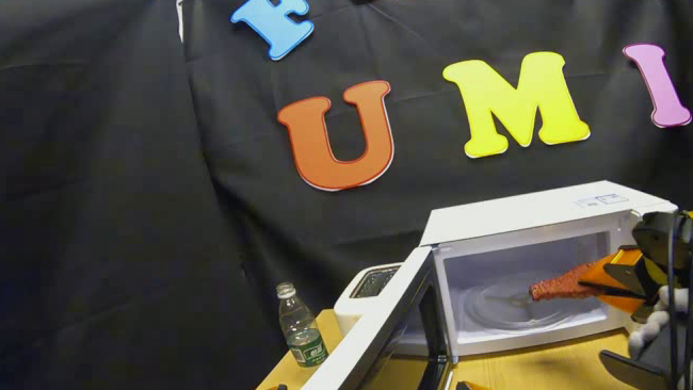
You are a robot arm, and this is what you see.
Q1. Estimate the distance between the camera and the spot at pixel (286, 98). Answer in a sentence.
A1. The spot at pixel (286, 98) lies at roughly 88.6 centimeters from the camera.

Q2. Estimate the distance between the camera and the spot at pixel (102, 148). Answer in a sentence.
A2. The spot at pixel (102, 148) lies at roughly 66.7 centimeters from the camera.

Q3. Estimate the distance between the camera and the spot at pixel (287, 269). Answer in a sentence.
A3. The spot at pixel (287, 269) lies at roughly 93.1 centimeters from the camera.

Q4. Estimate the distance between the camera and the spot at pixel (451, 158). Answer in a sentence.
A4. The spot at pixel (451, 158) lies at roughly 81.9 centimeters from the camera.

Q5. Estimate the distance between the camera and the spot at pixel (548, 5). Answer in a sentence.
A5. The spot at pixel (548, 5) lies at roughly 70.8 centimeters from the camera.

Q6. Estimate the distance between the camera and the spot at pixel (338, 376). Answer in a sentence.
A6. The spot at pixel (338, 376) lies at roughly 19.3 centimeters from the camera.

